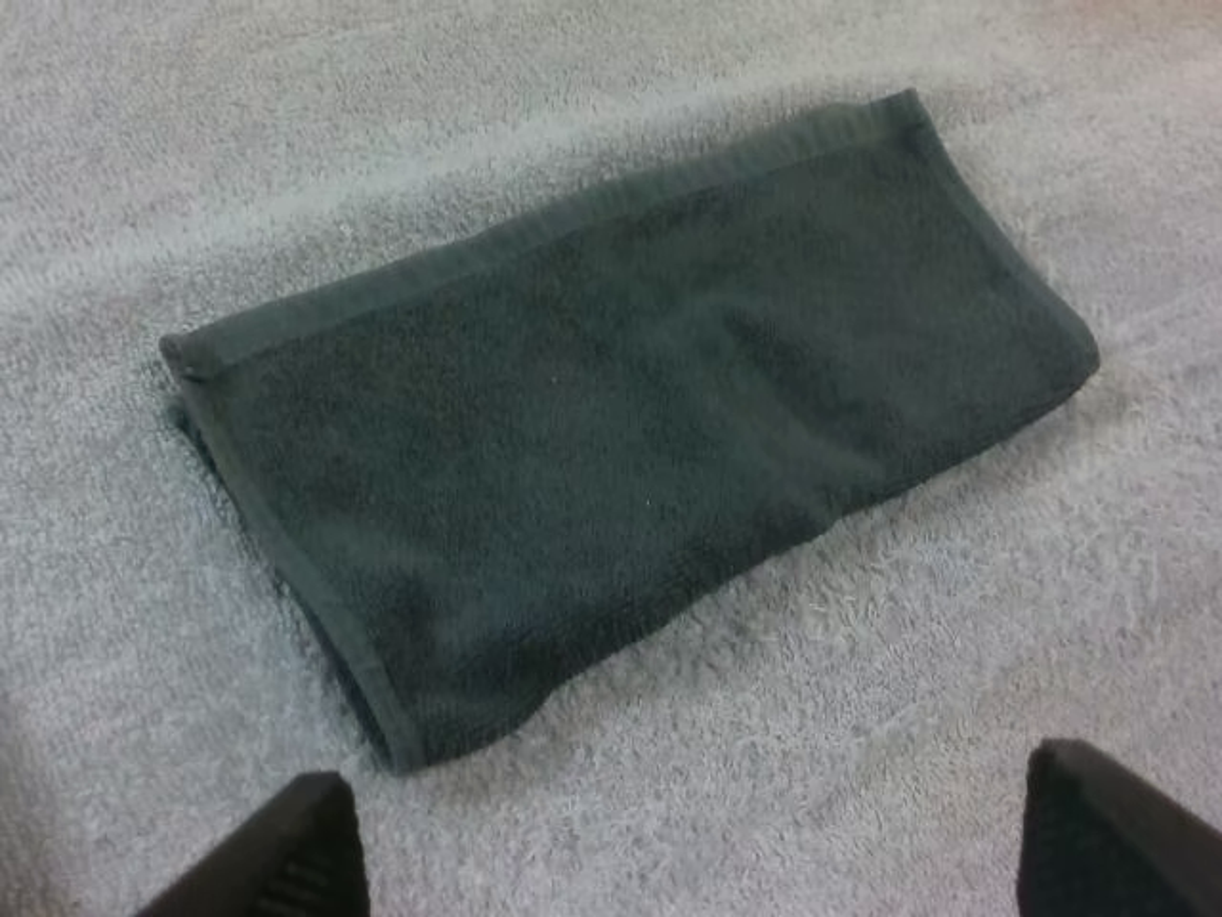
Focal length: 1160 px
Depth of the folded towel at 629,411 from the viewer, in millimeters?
350 mm
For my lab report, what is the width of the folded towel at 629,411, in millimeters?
130 mm
